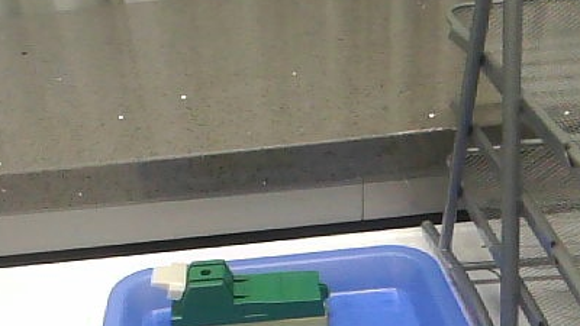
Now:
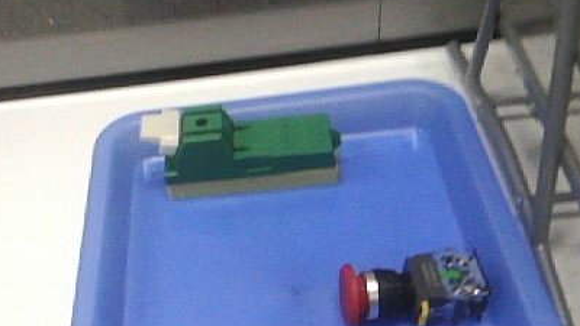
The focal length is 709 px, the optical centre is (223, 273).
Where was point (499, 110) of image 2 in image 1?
[470, 274]
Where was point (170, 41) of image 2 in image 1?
[181, 215]
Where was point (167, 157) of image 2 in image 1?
[173, 302]
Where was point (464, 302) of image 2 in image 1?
out of view
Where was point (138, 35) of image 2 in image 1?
[154, 209]
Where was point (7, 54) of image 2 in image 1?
[39, 222]
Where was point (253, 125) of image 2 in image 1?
[251, 278]
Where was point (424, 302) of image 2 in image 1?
out of view
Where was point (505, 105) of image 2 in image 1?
[474, 269]
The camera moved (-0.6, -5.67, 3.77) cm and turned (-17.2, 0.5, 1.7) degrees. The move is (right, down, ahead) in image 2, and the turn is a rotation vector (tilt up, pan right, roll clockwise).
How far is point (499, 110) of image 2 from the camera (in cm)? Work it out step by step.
Match in image 1: (470, 274)
Lens distortion: small
Corrected for the turn = (470, 274) rotated by (17.2, -0.5, -1.7) degrees = (471, 47)
Parallax in y = 47 - 110 = -63 px
Pixels from centre = 47 - 273 = -226 px
Depth = (focal length * move down - pixels from centre * move ahead) / parallax = (709 * (-5.67) - (-226) * 3.77) / (-63) = (-4020.03 - (-852.02)) / (-63) = -3168.01 / (-63) = 50.3 cm
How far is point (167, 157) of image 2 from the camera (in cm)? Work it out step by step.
Match in image 1: (173, 302)
Lens distortion: small
Corrected for the turn = (173, 302) rotated by (17.2, -0.5, -1.7) degrees = (163, 87)
Parallax in y = 87 - 157 = -70 px
Pixels from centre = 87 - 273 = -186 px
Depth = (focal length * move down - pixels from centre * move ahead) / parallax = (709 * (-5.67) - (-186) * 3.77) / (-70) = (-4020.03 - (-701.22)) / (-70) = -3318.81 / (-70) = 47.4 cm
